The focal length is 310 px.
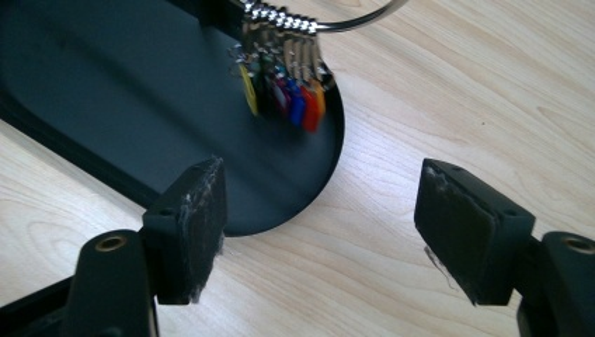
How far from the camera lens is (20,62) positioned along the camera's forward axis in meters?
0.23

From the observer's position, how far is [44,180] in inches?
8.52

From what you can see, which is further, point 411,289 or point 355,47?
point 355,47

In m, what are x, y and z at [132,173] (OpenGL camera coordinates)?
(-0.118, -0.004, -0.219)

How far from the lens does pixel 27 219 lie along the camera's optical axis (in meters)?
0.21

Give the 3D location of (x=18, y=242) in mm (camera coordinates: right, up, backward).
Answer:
(-190, -51, -207)

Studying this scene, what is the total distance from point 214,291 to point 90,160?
130 mm

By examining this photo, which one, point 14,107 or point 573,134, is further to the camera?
point 573,134

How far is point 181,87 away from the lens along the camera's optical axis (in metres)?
0.23

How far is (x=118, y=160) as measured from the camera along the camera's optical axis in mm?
220

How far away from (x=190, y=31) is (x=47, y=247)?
0.619 ft

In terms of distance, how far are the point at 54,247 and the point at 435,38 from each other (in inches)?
13.20

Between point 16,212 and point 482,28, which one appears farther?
point 482,28

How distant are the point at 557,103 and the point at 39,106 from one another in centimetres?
41.3

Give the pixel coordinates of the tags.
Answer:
(281, 90)

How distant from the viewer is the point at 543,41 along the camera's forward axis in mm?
268

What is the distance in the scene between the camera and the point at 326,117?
0.23 meters

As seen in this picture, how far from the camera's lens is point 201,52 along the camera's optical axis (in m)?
0.24
